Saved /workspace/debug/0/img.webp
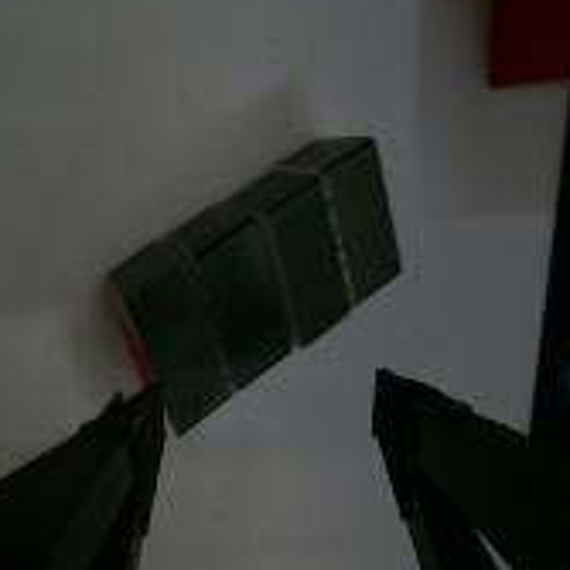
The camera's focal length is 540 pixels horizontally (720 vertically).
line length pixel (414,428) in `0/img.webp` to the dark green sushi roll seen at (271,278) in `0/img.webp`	8.0 centimetres
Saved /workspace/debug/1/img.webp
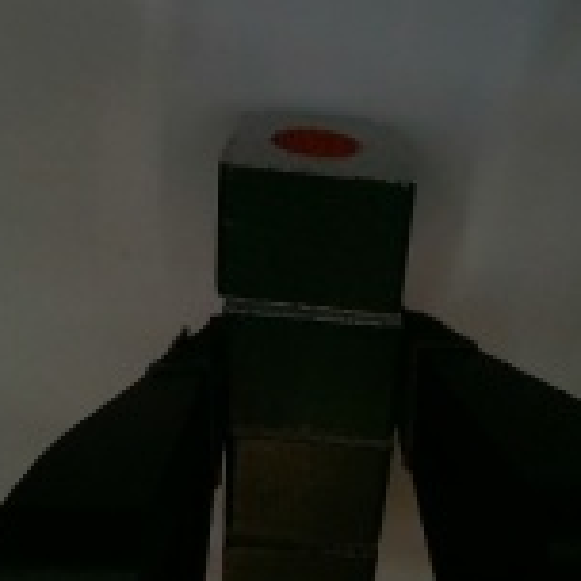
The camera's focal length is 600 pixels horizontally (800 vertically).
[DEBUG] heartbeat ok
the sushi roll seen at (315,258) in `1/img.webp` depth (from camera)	11.9 centimetres
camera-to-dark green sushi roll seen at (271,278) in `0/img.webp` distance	18.7 centimetres
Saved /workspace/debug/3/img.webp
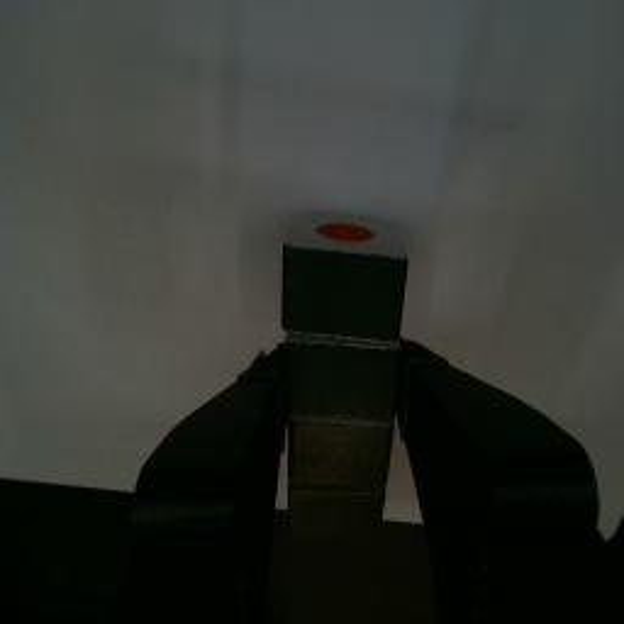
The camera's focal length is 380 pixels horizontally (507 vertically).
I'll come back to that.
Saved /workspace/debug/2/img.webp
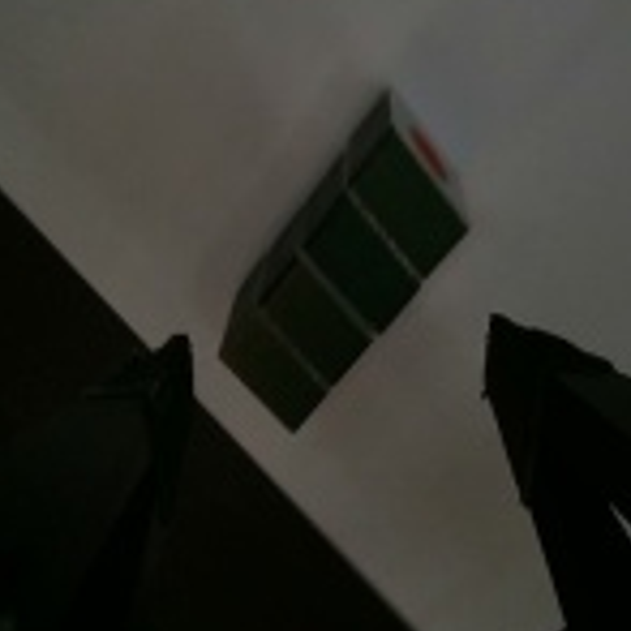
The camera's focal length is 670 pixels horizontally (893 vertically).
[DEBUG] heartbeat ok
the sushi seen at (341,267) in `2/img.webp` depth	22.5 centimetres
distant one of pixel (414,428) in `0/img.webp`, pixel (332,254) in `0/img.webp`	pixel (332,254) in `0/img.webp`
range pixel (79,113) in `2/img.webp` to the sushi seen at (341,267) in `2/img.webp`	10.6 centimetres
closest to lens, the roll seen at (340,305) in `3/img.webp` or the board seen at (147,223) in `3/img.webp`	the roll
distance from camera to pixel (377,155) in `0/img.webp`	19.8 centimetres
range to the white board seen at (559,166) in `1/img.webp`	14.1 centimetres
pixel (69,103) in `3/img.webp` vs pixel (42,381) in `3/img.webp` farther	pixel (42,381) in `3/img.webp`
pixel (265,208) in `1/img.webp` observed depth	11.6 centimetres
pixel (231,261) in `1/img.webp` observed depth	11.9 centimetres
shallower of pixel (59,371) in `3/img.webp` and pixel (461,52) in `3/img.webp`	pixel (461,52) in `3/img.webp`
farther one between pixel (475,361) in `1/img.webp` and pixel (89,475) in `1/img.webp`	pixel (475,361) in `1/img.webp`
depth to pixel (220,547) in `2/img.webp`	30.8 centimetres
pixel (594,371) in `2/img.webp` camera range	11.4 centimetres
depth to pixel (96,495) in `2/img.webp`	9.0 centimetres
